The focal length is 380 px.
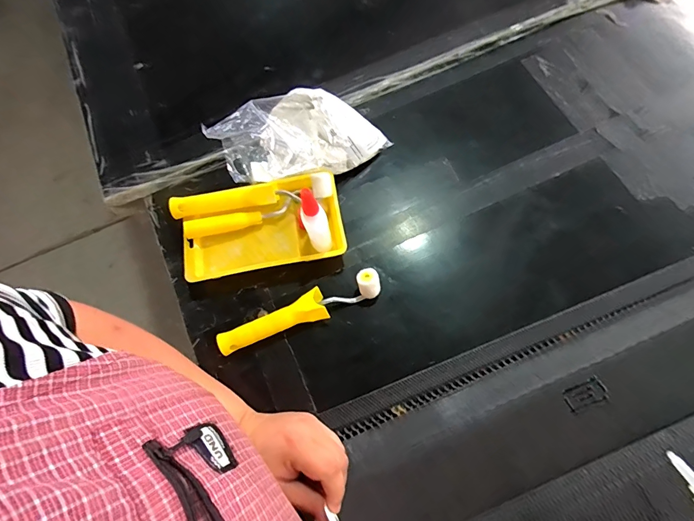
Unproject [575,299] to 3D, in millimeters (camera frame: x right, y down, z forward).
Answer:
(273, 47, 453)

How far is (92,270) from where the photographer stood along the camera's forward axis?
1.444 meters

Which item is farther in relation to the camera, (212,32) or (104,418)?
(212,32)

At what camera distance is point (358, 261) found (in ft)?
1.604

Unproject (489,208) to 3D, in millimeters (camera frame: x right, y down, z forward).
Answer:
(189, -69, 505)

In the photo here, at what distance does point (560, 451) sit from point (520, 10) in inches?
25.02

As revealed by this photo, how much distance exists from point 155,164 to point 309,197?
0.978 feet

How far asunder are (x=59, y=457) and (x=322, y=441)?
0.225 meters

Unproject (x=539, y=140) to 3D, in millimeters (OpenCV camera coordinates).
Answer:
(268, -166, 528)

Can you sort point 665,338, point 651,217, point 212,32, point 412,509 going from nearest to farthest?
point 412,509
point 665,338
point 651,217
point 212,32

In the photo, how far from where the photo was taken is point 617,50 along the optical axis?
0.580m

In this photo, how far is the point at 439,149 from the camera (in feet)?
1.752

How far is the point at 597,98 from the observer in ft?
1.805

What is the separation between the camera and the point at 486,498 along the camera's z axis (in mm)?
374

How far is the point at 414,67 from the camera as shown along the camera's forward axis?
0.582 meters

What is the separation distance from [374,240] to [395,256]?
0.036m

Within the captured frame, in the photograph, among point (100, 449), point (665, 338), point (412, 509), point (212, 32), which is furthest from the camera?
point (212, 32)

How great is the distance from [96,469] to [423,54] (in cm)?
63.1

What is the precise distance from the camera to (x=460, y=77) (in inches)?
22.54

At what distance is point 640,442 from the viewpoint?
1.247 feet

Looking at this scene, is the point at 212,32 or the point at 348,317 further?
the point at 212,32

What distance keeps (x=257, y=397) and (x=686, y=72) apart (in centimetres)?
75.8

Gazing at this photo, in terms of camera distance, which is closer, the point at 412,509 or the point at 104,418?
the point at 104,418
